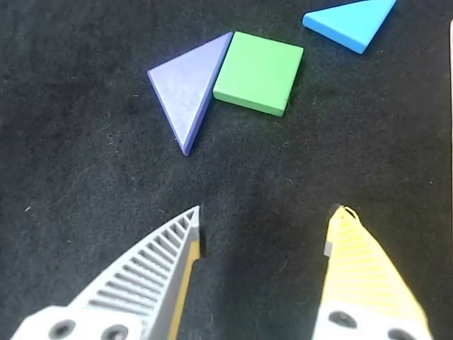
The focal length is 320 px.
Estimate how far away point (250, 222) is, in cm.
15.8
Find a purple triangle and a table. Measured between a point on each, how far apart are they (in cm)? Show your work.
Purple triangle: at (182, 88), depth ≈ 16.5 cm
Table: at (71, 212), depth ≈ 16.4 cm
Difference in the image plane ≈ 8.5 cm
Depth difference = 16.5 - 16.4 = 0.1 cm
Distance = √(difference in the image plane² + depth difference²) = √(8.5² + 0.1²) = 8.5 cm
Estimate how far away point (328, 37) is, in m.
0.169
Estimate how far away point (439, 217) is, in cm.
15.2
